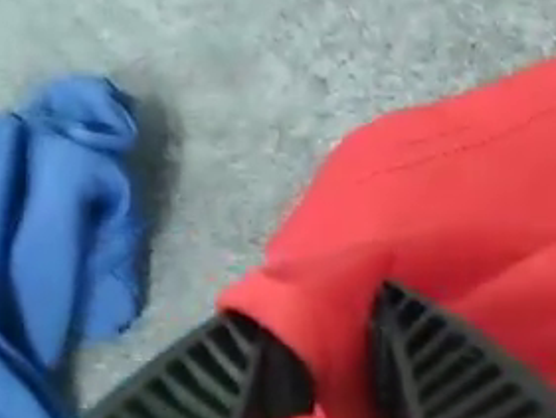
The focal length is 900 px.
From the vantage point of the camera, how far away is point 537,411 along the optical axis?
0.100m

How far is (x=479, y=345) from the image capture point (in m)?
0.113

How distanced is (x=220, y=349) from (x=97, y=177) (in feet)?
0.486

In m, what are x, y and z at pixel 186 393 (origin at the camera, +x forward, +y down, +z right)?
(0.108, 0.021, -0.010)

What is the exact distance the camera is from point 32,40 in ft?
1.079

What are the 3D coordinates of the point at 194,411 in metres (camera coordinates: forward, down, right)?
(0.106, 0.023, -0.009)

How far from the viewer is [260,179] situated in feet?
0.856

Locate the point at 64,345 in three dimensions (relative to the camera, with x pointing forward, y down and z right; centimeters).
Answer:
(26.2, 3.8, -5.9)

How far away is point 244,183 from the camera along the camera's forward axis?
10.36 inches

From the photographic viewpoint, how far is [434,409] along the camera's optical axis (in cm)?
10.5

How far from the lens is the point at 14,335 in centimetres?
25.6

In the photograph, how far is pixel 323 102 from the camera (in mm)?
256

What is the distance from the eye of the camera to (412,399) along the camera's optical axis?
0.107 m

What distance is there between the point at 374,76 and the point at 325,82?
1.6cm
